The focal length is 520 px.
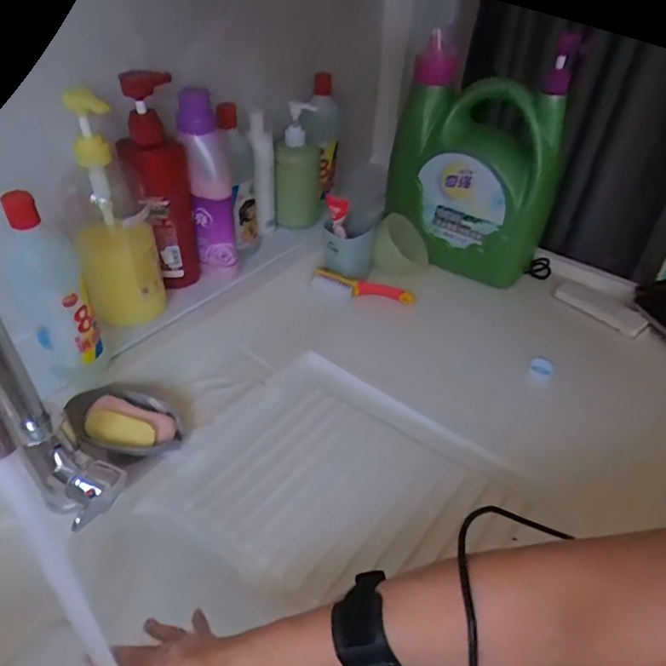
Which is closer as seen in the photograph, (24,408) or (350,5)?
(24,408)

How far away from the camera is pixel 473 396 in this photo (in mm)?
810

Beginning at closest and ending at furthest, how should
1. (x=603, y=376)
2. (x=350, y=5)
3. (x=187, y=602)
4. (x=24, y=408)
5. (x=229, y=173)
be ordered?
(x=24, y=408)
(x=187, y=602)
(x=229, y=173)
(x=603, y=376)
(x=350, y=5)

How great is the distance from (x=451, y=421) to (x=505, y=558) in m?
0.521

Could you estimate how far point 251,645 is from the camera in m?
0.345

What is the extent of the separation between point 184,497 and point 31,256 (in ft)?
0.925

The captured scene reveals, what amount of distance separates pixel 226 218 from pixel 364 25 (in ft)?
1.405

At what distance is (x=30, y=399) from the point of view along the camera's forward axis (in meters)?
0.421

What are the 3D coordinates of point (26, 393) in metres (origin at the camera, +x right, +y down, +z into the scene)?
(-0.246, 0.049, 0.415)

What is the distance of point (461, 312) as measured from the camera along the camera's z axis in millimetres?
787

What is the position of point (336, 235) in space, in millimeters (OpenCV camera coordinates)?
(5, -139, 737)

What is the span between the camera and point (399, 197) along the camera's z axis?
2.786 ft

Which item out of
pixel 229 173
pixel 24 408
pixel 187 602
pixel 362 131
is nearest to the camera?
pixel 24 408

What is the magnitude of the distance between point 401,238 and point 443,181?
121 millimetres

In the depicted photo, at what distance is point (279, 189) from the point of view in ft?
2.530

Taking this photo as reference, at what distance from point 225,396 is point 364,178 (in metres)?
0.592

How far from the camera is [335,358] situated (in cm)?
81.4

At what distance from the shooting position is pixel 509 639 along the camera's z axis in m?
0.298

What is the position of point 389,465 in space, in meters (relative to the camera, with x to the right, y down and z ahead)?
(0.063, 0.146, 0.570)

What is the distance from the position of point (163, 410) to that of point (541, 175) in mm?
573

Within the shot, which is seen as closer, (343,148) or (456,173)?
(456,173)

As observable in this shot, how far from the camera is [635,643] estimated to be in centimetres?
25.6

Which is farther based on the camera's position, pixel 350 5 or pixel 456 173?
pixel 350 5
